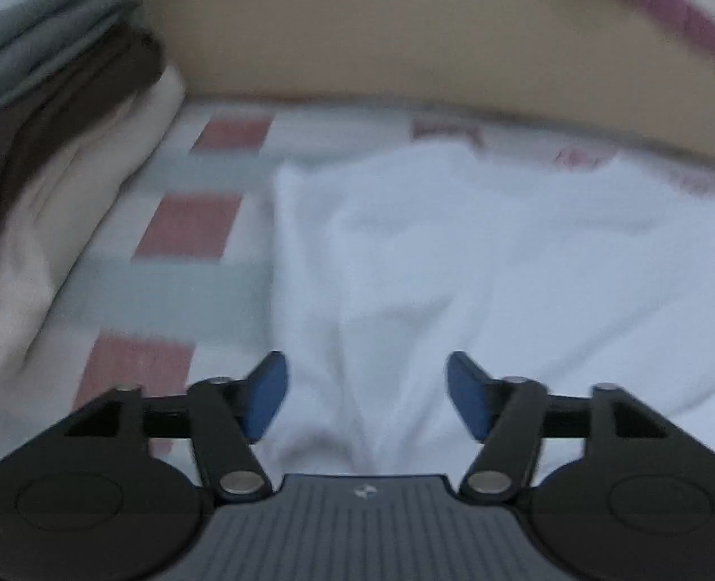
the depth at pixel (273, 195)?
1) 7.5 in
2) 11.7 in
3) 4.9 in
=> 2
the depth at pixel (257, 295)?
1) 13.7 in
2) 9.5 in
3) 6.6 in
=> 2
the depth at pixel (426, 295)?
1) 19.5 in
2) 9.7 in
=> 2
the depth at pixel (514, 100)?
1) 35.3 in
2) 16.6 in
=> 2
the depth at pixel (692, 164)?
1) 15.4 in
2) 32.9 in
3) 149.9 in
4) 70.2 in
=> 1
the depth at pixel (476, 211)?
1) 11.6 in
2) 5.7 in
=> 1
